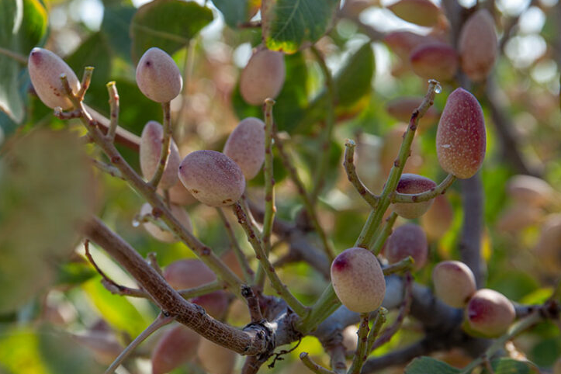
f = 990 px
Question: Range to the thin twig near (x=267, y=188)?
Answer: The thin twig near (x=267, y=188) is at a depth of 9.6 in.

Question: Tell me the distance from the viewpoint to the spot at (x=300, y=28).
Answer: From the viewpoint of this photo, the spot at (x=300, y=28) is 10.7 in away.

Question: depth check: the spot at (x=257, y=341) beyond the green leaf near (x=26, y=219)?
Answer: yes

